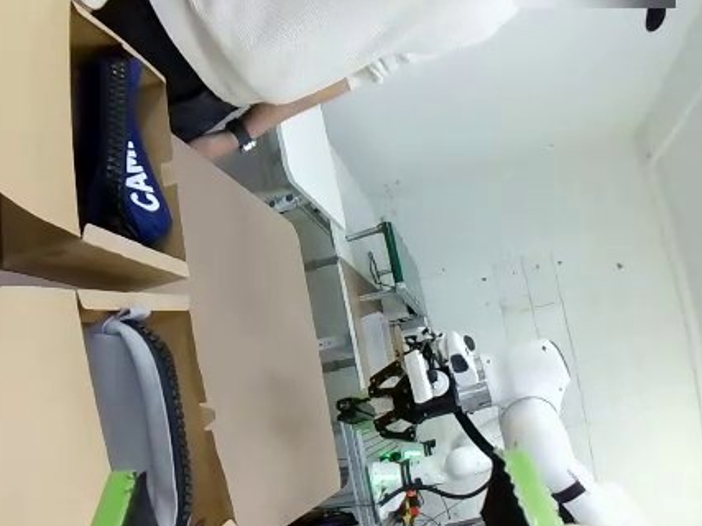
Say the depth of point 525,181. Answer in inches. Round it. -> 135 inches
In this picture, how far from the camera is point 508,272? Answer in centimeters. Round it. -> 334 centimeters
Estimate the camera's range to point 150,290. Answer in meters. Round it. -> 0.65 meters
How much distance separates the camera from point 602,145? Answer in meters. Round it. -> 3.39 meters
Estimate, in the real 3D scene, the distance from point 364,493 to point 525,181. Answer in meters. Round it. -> 2.17 meters
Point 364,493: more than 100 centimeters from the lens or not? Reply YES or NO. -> YES
